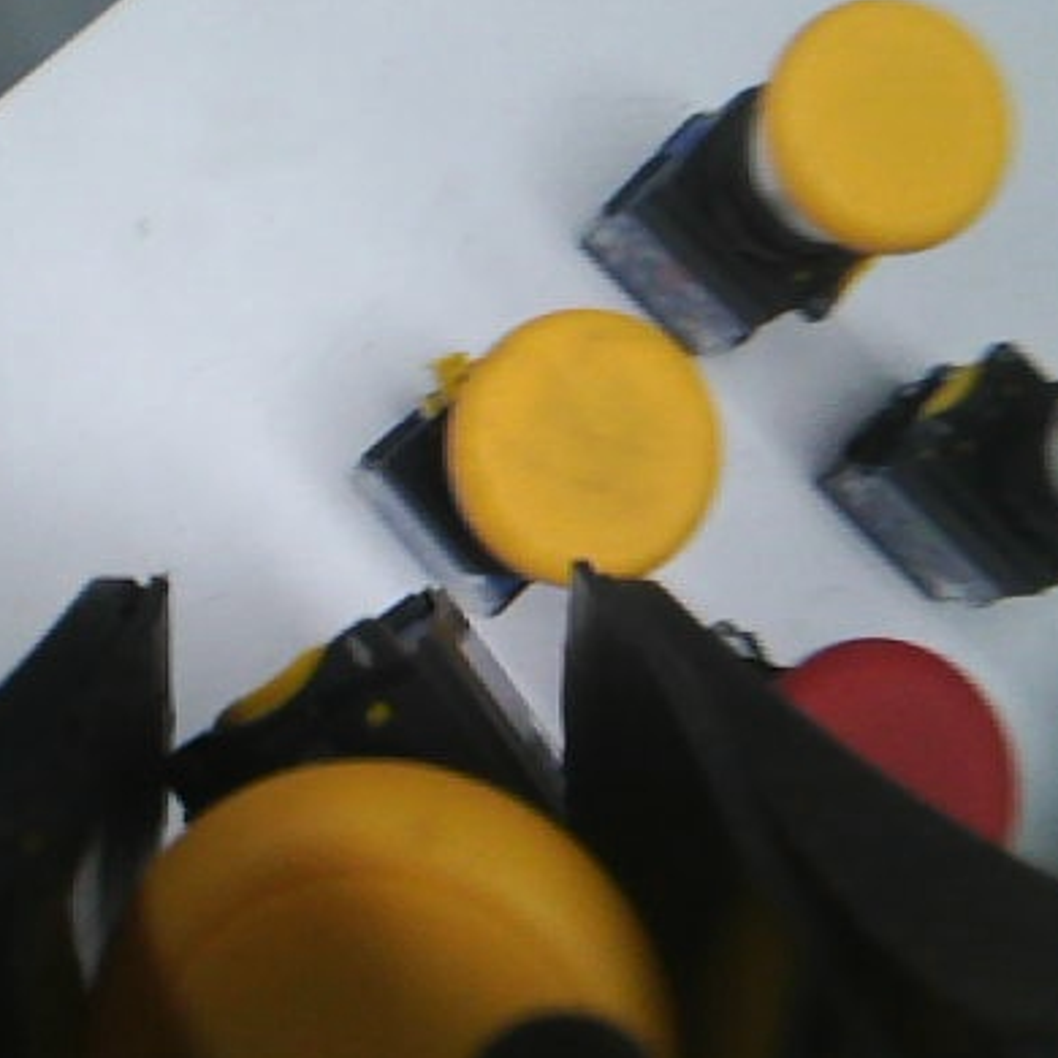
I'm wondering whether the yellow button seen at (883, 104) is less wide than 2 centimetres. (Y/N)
N.

